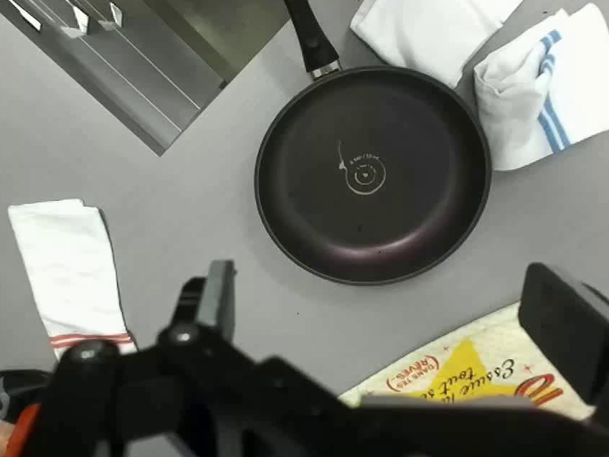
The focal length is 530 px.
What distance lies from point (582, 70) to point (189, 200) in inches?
22.13

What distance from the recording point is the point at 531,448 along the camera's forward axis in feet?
0.292

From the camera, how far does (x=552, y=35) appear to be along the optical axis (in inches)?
26.38

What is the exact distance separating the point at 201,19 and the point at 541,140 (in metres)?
1.078

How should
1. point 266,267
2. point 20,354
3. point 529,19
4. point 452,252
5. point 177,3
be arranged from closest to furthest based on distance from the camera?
point 529,19 < point 452,252 < point 266,267 < point 20,354 < point 177,3

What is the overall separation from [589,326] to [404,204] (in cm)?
65.8

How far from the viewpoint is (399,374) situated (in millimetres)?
910

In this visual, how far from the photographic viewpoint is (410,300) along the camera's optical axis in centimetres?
86.7

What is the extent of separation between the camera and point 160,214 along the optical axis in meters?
0.809

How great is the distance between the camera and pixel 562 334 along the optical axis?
143mm

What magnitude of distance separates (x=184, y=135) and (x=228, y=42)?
2.771 feet

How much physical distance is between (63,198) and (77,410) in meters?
0.792

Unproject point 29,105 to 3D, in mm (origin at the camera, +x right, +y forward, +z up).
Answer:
(-400, 741, 179)

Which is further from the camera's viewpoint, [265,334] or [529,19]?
[265,334]

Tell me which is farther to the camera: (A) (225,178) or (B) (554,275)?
(A) (225,178)

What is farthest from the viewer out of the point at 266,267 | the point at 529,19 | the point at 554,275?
the point at 266,267

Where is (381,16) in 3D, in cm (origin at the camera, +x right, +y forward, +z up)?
(9.5, 65.6, 26.4)

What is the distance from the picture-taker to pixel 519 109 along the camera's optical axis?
688 mm

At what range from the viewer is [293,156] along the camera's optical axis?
756 millimetres

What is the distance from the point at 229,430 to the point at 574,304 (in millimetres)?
94

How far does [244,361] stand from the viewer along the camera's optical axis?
102 millimetres

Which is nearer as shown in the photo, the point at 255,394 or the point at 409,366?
the point at 255,394

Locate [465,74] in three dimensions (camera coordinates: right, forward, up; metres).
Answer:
(0.214, 0.714, 0.206)
